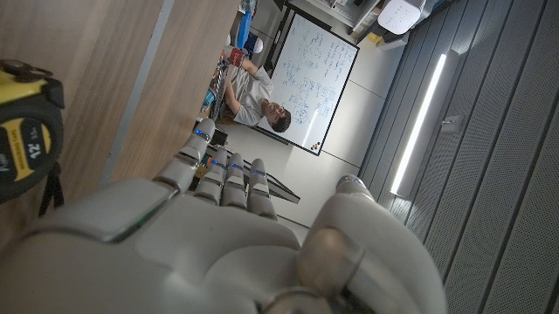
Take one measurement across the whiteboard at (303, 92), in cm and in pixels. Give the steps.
Real span ≈ 109.4 cm
Opposite edges: (286, 139), (326, 31)
Apparent span = sqrt((326 - 286)^2 + (139 - 31)^2) = 115 px
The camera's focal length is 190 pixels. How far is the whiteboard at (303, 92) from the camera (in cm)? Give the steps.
Distance from the camera = focal length * real span / apparent span = 190 * 109.4 / 115 = 180.7 cm
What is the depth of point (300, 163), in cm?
216.6
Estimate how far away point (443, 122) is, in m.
1.527
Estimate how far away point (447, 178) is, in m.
1.380
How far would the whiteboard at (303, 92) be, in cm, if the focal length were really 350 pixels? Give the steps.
Distance from the camera = focal length * real span / apparent span = 350 * 109.4 / 115 = 333.0 cm
